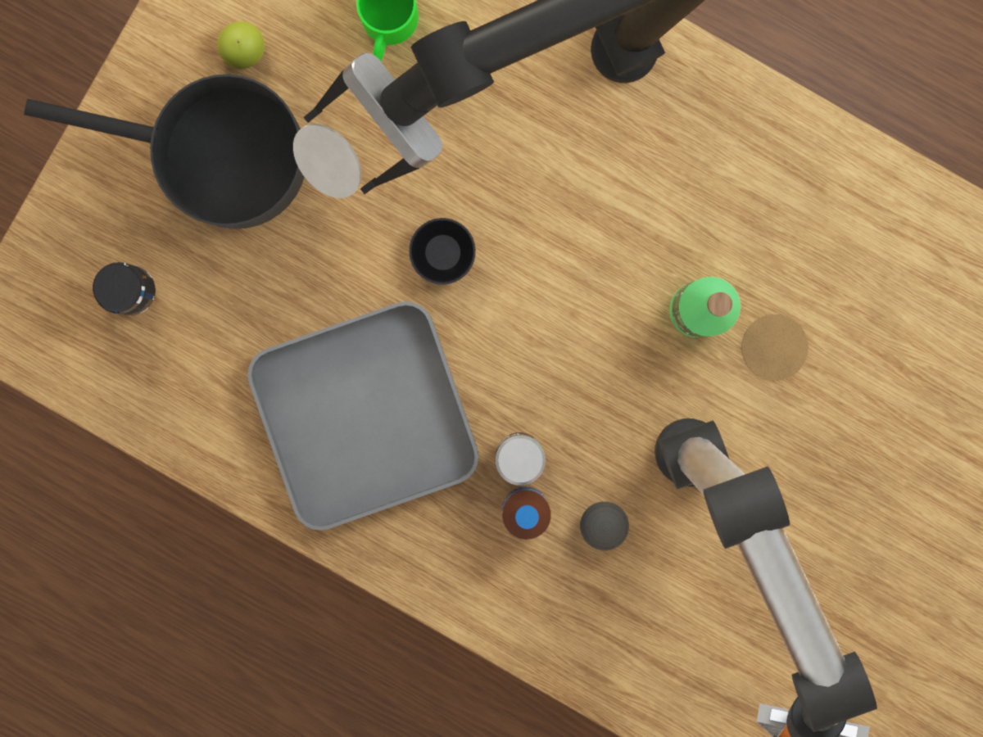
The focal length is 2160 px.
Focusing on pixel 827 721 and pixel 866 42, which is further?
pixel 866 42

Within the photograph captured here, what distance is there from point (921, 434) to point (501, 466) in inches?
23.24

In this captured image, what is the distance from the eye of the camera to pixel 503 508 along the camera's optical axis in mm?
2859

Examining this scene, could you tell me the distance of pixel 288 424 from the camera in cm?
295.1

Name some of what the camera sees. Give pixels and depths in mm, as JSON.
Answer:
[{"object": "bowl", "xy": [442, 250], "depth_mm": 2949}, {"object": "bottle", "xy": [526, 513], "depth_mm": 2818}]

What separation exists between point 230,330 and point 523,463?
454mm

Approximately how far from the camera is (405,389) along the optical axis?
295.1cm

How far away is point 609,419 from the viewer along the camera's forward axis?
9.691 ft

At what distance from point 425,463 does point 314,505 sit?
16.3 centimetres

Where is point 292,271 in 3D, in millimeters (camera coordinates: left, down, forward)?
(272, -133, 2953)

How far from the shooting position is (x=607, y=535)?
2889mm

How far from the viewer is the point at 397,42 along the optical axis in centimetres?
294.3

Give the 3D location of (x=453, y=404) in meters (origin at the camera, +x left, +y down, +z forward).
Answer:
(0.052, 0.050, 2.951)

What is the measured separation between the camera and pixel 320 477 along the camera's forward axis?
9.681 feet

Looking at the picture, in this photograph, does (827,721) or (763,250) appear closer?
(827,721)

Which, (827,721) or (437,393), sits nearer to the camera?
(827,721)

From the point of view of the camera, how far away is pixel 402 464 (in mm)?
2951

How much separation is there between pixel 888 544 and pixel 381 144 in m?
0.89
